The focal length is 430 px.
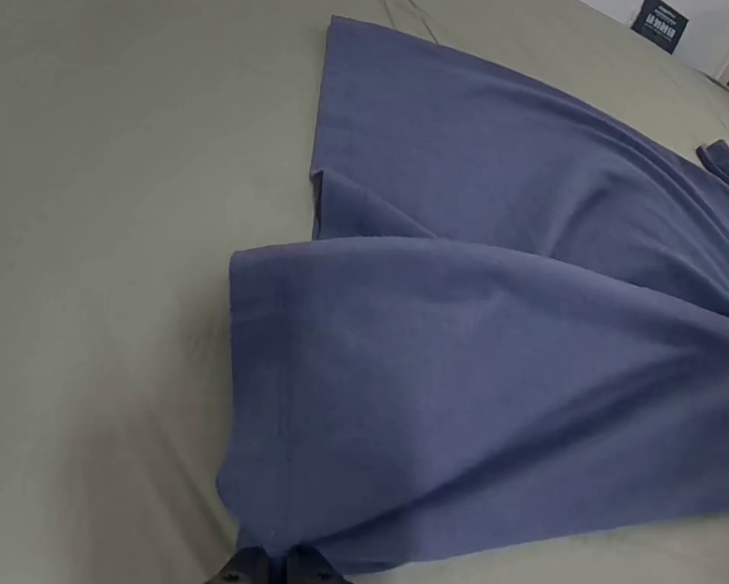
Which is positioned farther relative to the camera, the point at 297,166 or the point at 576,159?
the point at 576,159

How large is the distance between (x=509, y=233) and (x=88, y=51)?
32.0 centimetres

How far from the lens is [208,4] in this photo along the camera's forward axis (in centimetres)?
32.2

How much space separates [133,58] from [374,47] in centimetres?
17.8

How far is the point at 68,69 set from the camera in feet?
0.781

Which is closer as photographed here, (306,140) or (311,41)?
(306,140)

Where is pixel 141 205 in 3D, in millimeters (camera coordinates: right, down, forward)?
(-103, -44, 185)

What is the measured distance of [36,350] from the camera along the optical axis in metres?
0.143

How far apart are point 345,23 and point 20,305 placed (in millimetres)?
323

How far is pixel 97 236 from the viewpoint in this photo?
0.563 feet

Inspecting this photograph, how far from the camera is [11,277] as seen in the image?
152 mm

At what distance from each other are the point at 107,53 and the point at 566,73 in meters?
0.430

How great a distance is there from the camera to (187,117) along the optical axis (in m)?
0.225

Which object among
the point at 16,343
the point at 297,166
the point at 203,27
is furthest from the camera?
the point at 203,27

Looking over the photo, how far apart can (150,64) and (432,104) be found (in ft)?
0.634

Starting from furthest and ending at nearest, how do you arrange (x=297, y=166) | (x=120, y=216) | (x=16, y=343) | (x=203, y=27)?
(x=203, y=27) → (x=297, y=166) → (x=120, y=216) → (x=16, y=343)

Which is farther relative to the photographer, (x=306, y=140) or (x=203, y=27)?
(x=203, y=27)

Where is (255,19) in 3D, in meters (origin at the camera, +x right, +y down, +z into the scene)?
(-0.077, -0.231, 0.314)

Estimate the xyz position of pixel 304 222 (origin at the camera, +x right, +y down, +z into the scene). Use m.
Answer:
(-0.027, -0.033, 0.203)

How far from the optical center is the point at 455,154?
0.265 m

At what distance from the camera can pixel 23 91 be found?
21.9cm

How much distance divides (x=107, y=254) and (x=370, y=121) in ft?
0.562

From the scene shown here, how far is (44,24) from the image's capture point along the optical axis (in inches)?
10.97
